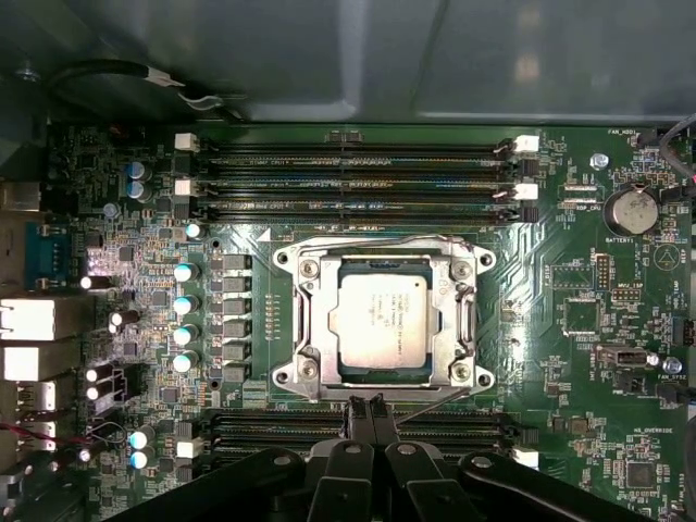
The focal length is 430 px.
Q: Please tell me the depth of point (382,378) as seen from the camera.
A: Approx. 20.0 centimeters.
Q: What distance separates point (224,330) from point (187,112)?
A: Approx. 9.9 centimeters.
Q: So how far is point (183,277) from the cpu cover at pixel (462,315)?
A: Approx. 12.7 centimeters.
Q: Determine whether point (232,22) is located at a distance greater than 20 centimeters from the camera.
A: No.
